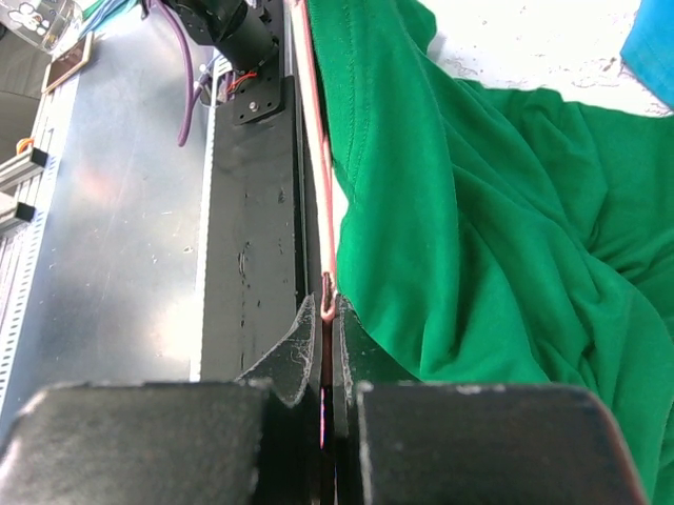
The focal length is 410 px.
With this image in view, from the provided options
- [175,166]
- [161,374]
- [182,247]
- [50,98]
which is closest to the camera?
[161,374]

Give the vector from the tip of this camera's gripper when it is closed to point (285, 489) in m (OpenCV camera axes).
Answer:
(-0.004, 0.008, -0.099)

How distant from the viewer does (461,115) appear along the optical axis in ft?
1.006

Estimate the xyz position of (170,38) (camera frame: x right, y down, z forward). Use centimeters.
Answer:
(-26.6, -34.8, 65.9)

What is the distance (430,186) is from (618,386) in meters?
0.148

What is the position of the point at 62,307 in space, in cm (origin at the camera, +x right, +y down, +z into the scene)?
(-37.4, 7.4, 55.9)

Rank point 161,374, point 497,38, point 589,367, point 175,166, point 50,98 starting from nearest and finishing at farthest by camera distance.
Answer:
point 589,367 < point 497,38 < point 161,374 < point 175,166 < point 50,98

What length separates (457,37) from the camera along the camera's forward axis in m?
0.399

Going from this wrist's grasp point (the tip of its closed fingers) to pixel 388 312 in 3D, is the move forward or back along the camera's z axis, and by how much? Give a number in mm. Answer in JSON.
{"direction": "forward", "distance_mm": 89}

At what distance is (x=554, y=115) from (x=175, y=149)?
1.489 feet

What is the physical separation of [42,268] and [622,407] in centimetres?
71.7

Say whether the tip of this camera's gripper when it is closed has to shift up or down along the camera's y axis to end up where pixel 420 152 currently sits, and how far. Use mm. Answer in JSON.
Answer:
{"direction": "up", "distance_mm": 72}

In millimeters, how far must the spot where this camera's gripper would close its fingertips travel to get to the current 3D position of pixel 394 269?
89

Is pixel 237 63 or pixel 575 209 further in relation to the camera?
pixel 237 63

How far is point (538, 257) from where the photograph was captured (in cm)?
23.9

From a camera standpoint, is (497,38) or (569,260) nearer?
(569,260)

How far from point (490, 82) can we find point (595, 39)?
8.4 cm

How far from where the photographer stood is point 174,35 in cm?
65.4

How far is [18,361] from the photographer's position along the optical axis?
56.6 cm

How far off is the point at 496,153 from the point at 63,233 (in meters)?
0.622

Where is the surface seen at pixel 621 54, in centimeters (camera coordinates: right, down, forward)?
(21.9, -15.3, 31.2)

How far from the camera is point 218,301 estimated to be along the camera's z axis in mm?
429

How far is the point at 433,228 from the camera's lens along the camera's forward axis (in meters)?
0.222

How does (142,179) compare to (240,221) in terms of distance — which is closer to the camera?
(240,221)

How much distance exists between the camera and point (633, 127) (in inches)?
11.60

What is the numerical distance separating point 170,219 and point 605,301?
45.9 cm

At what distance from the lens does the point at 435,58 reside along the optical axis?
0.403 metres
